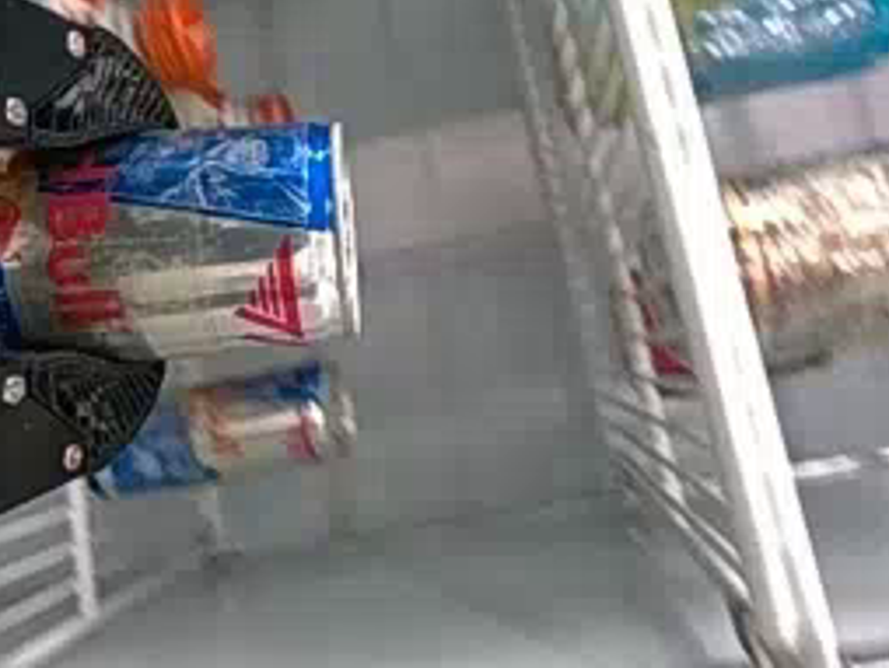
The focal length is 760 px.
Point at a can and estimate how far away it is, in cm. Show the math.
Location: (246, 428)
Endpoints: (211, 385), (228, 478)
Apparent size = sqrt((228 - 211)^2 + (478 - 385)^2) = 95 px
Actual size: about 4.7 cm
Depth = focal length * actual size / apparent size = 760 * 4.7 / 95 = 37.6 cm
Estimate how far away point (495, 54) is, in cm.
57.0
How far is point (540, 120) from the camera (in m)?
0.528
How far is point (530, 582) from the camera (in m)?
0.344
